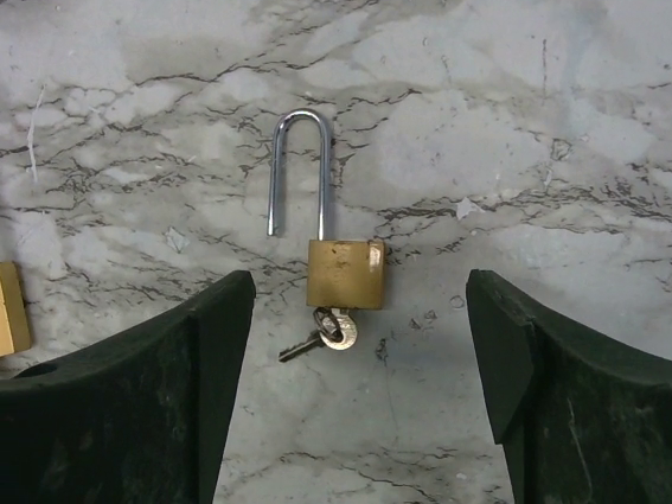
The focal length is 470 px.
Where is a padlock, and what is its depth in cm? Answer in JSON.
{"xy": [14, 326], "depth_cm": 19.6}
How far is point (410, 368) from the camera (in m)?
0.187
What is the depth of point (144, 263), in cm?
20.0
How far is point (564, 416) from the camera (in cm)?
7.6
